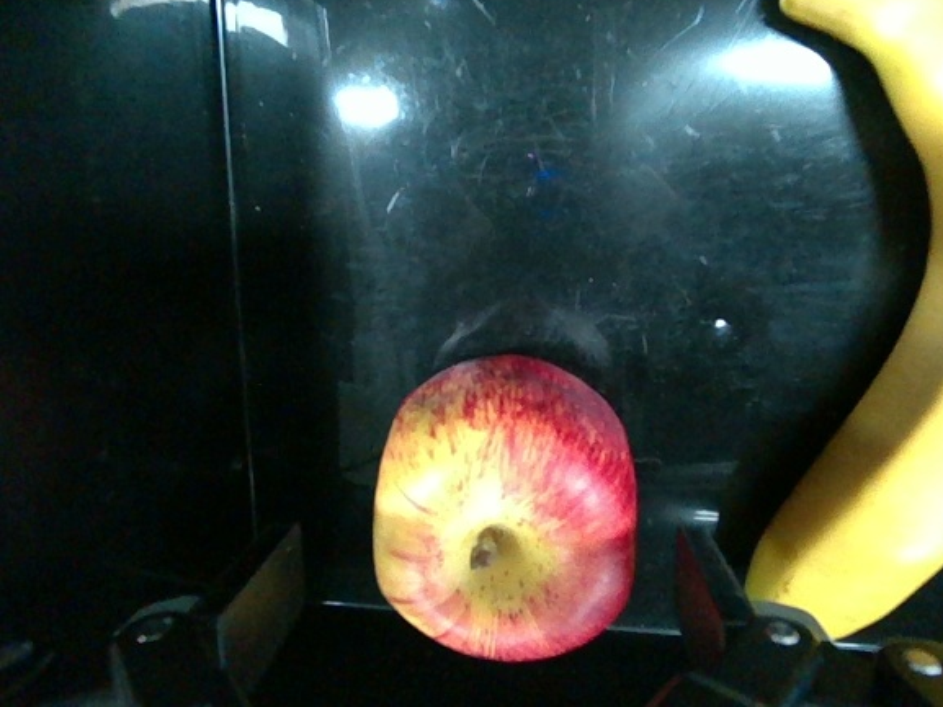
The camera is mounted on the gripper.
Q: Would translating the banana in the image's +x direction increase its horizontal distance from the gripper?
A) Yes
B) No
A: A
Q: Keeping the apple where it is, which way must the banana be moved to reach it, right or left?
A) left
B) right
A: A
Q: up or down in the image to move the gripper away from the banana?
A) down
B) up
A: A
